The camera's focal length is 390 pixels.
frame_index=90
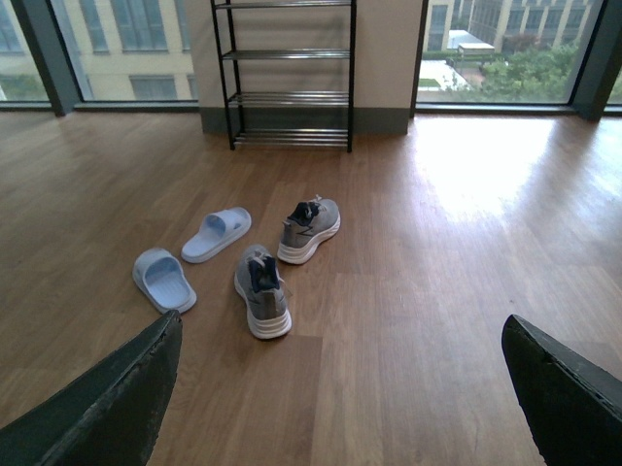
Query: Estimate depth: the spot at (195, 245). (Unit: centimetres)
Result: Around 98.3 centimeters.
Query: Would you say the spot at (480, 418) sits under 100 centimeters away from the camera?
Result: Yes
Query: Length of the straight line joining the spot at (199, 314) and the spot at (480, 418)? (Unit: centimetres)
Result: 55.3 centimeters or so.
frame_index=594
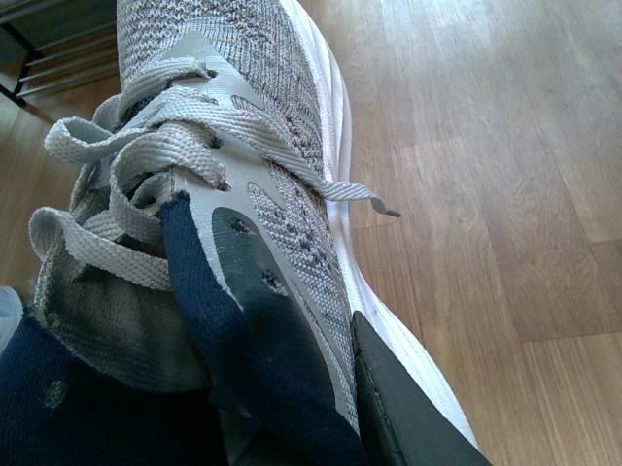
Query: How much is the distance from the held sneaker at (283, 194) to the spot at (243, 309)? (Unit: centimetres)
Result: approx 3.7 centimeters
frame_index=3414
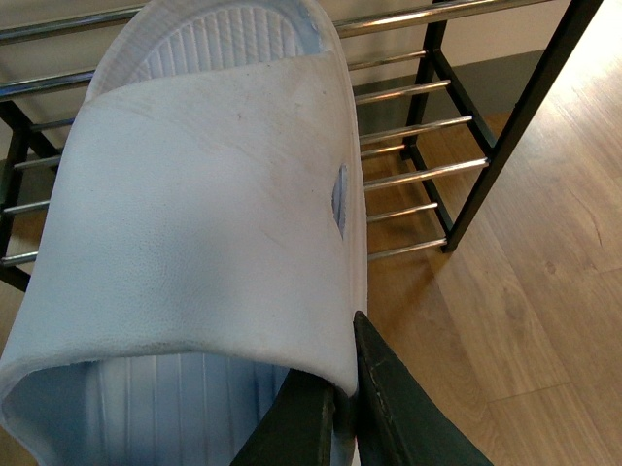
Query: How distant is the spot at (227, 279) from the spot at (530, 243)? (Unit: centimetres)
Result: My estimate is 58.7 centimeters.
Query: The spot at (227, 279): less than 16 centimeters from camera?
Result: Yes
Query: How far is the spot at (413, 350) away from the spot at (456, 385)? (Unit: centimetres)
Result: Roughly 6.3 centimeters in a straight line.
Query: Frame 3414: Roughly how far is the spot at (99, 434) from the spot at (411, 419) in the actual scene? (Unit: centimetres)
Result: Looks like 9.3 centimeters.
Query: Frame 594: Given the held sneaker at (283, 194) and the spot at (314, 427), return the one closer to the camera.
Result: Should be the spot at (314, 427).
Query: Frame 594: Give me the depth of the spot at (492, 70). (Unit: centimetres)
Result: Maybe 65.8 centimeters.
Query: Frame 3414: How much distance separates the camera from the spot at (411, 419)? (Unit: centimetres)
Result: 6.3 centimeters from the camera.
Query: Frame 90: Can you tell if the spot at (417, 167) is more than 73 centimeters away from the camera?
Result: Yes
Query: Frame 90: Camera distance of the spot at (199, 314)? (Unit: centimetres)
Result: It's roughly 80.7 centimeters from the lens.
